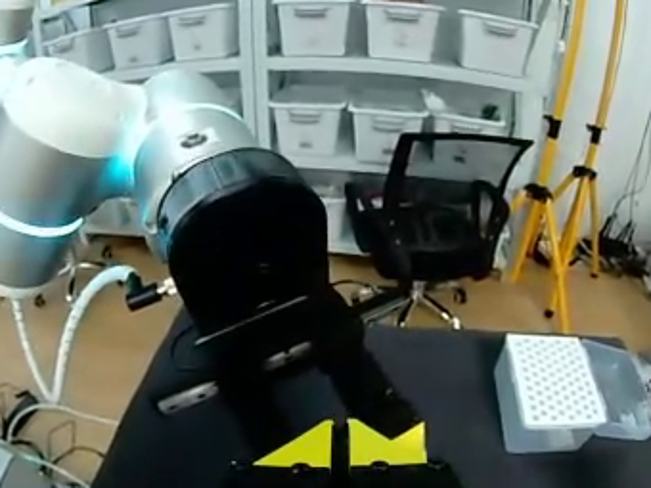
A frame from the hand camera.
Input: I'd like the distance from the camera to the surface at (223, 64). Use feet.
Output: Its depth is about 4.9 ft.
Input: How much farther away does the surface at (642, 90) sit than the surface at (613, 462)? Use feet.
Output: 4.1 ft.
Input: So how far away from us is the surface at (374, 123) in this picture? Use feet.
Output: The camera is 4.9 ft from the surface at (374, 123).
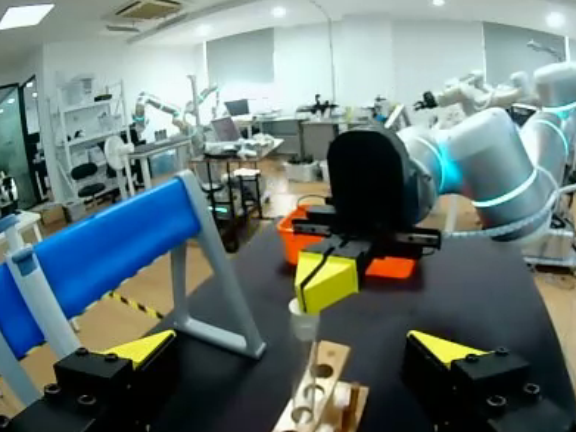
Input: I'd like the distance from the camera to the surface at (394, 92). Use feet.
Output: Its depth is about 15.5 ft.
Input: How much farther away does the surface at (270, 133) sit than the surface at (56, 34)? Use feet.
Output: 9.0 ft.
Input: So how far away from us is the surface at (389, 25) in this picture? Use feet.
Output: The camera is 14.0 ft from the surface at (389, 25).
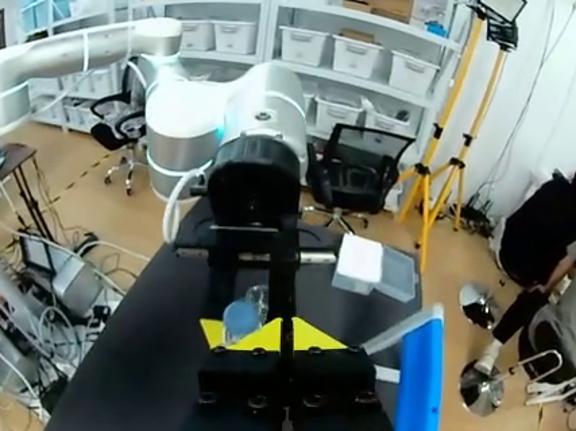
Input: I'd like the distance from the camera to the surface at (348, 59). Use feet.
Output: Its depth is about 4.9 ft.
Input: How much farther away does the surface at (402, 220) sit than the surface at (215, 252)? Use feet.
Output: 6.3 ft.
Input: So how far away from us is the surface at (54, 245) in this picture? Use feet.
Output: The camera is 3.3 ft from the surface at (54, 245).
